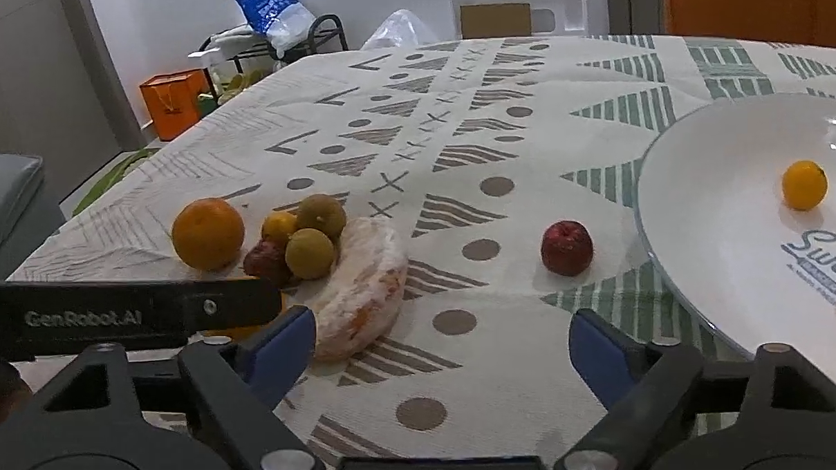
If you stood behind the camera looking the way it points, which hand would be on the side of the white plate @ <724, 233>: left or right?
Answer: right
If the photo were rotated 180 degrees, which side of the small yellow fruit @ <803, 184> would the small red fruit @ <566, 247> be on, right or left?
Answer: right
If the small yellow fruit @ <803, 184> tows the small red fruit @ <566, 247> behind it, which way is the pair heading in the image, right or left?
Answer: right
